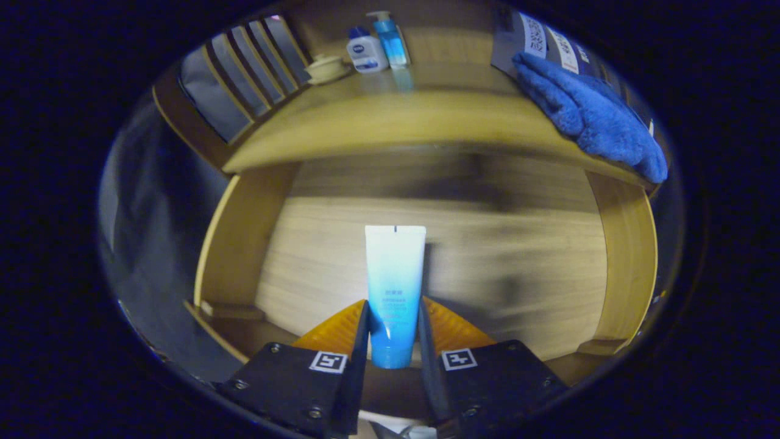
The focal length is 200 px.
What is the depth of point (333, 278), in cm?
21.9
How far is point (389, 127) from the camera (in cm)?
14.1
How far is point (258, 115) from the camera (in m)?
0.211
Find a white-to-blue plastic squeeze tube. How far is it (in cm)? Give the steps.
Pixel: (393, 241)
Edge pixels: (368, 297), (419, 297)
Span in pixels = 419 - 368 = 51 px
True span ≈ 3.5 cm
Depth = focal length * true span / span in pixels = 200 * 3.5 / 51 = 13.7 cm
